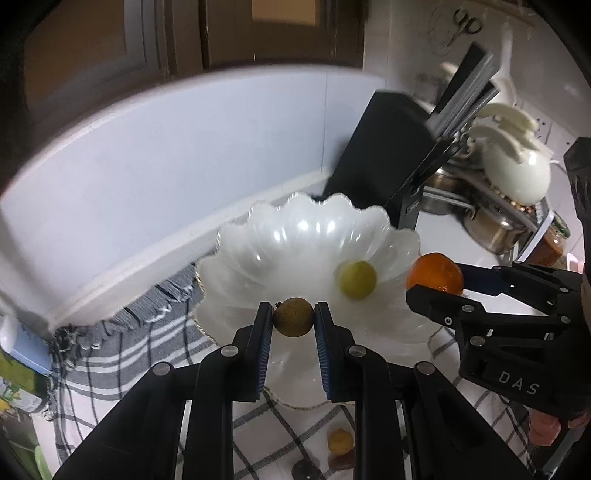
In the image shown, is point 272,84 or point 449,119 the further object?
point 272,84

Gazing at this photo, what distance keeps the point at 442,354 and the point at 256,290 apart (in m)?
0.263

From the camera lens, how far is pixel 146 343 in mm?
239

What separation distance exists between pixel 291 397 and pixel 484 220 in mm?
453

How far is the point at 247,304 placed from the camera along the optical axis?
0.888ft

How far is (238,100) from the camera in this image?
238 mm

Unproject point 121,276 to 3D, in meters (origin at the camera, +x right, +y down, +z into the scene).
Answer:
(-0.247, 0.036, 0.259)

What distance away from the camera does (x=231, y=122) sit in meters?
0.254

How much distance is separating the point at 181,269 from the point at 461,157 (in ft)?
1.745

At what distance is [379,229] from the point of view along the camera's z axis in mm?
309

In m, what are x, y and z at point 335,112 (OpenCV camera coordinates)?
(0.075, -0.248, 0.345)

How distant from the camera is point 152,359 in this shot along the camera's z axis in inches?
8.85

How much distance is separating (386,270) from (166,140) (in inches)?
12.94

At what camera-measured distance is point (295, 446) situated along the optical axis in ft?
0.555

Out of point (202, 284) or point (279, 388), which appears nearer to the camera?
point (279, 388)

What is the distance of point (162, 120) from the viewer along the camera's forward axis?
195 mm

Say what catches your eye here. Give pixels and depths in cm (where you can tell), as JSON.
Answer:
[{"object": "white kettle", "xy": [517, 173]}, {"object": "green grape", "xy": [357, 279], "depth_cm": 26.1}, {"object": "small brown-green round fruit", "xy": [293, 322], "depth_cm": 11.2}, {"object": "checked cloth", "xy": [147, 332], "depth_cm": 24.9}, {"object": "black knife block", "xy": [384, 162], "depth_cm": 27.6}, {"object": "white scalloped bowl", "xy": [295, 236], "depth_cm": 32.9}]

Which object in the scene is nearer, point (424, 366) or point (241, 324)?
point (424, 366)
